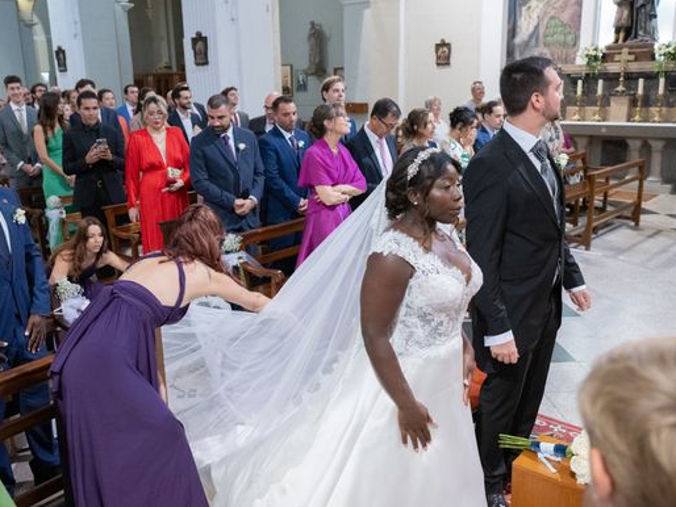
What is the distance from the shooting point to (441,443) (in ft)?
7.78

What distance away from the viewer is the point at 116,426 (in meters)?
2.38

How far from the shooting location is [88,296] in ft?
13.2

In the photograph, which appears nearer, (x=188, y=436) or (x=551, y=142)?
(x=188, y=436)

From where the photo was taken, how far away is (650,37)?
458 inches

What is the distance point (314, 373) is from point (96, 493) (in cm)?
101

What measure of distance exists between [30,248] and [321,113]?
239 cm

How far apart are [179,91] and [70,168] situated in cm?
148

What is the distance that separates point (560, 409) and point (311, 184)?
2299mm

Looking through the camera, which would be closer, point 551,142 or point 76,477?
point 76,477

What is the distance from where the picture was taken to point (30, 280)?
10.6ft

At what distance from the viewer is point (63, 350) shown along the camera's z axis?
2410mm

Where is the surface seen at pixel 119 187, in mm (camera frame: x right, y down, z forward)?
(-2182, -662, 6392)

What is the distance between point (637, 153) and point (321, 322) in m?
10.6

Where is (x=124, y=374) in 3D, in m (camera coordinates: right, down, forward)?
(-0.78, 0.44, 2.36)

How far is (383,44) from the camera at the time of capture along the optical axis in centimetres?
1379

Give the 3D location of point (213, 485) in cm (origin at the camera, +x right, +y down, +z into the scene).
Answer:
(-56, 104, 290)

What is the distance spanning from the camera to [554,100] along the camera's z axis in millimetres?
2655

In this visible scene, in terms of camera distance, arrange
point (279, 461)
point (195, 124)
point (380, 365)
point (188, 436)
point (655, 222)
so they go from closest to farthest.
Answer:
point (380, 365), point (279, 461), point (188, 436), point (195, 124), point (655, 222)

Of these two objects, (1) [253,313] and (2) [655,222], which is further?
(2) [655,222]

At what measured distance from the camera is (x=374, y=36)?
13533 mm

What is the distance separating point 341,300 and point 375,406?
0.64 meters

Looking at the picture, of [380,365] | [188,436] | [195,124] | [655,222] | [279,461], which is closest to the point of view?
[380,365]
